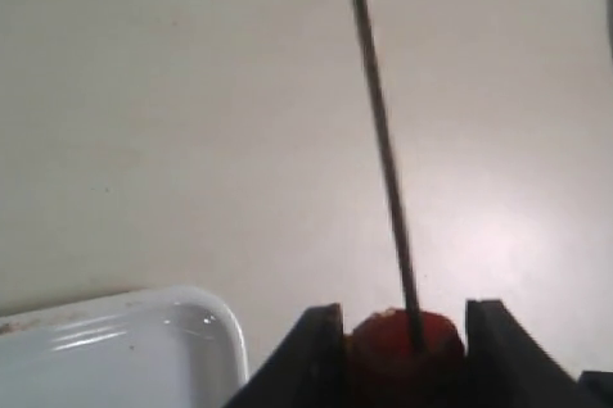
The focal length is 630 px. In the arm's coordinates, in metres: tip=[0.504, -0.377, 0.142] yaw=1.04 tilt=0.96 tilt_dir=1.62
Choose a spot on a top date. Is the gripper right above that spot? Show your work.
Top date: at (409, 385)
Going straight down, the gripper lands at: (402, 350)
Offset right in the image ≈ -0.008 m
Offset up in the image ≈ -0.004 m
Image right, in the arm's axes = (cos(yaw), sin(yaw)) = (cos(1.04), sin(1.04)) = (0.506, 0.862)
Image up, in the arm's axes = (-sin(yaw), cos(yaw)) = (-0.862, 0.506)
Move = offset right × image right + offset up × image up = -0.008 × (0.506, 0.862) + (-0.004) × (-0.862, 0.506) = (-0.001, -0.009) m
Goal = tip + move = (0.504, -0.377) + (-0.001, -0.009) = (0.503, -0.386) m
Length of the move = √((-0.001)² + (-0.009)²) = 0.009 m
Lined up (within 0.02 m)? 0.009 < 0.02, so yes
